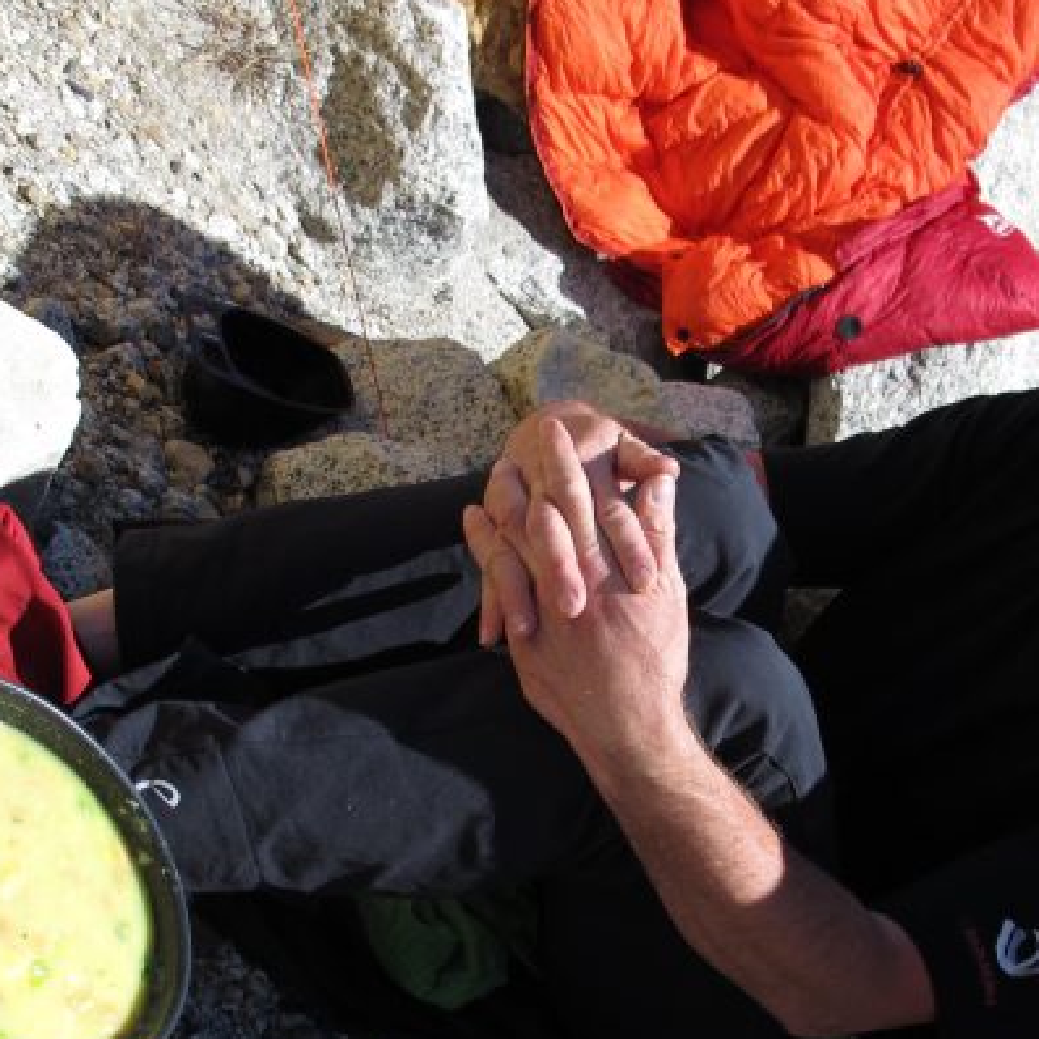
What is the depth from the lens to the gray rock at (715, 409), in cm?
386.6
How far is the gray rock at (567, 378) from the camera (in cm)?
360.2
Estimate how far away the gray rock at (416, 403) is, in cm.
358.2
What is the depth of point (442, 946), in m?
2.490
